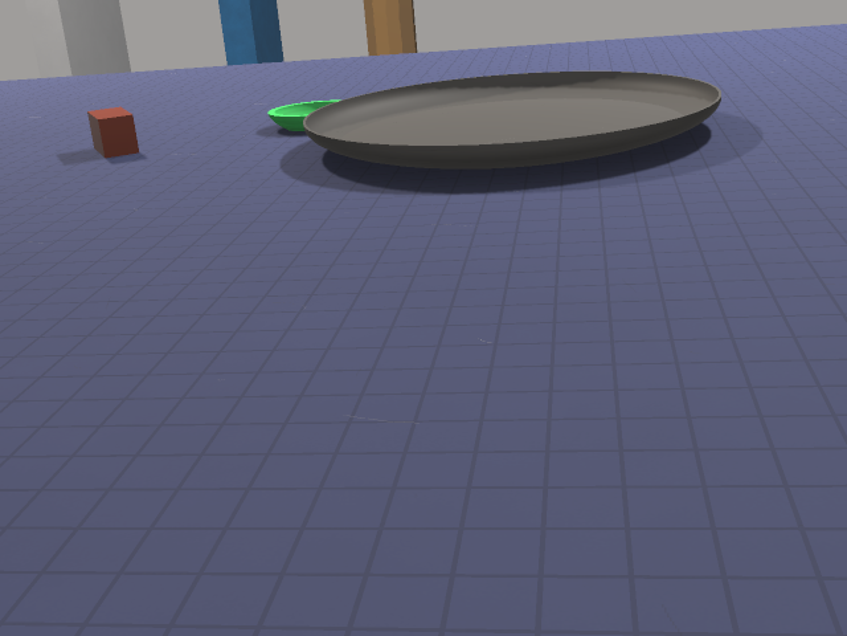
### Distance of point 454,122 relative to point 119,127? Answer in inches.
7.1 inches

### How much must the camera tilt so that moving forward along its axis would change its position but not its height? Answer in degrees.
20 deg

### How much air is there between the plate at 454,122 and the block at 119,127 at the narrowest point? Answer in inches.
3.9 inches

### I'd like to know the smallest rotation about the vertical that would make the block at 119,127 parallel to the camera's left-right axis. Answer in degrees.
65 deg

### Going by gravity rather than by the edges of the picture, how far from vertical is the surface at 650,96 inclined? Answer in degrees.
65 deg

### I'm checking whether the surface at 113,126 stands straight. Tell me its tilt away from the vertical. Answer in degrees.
0 deg

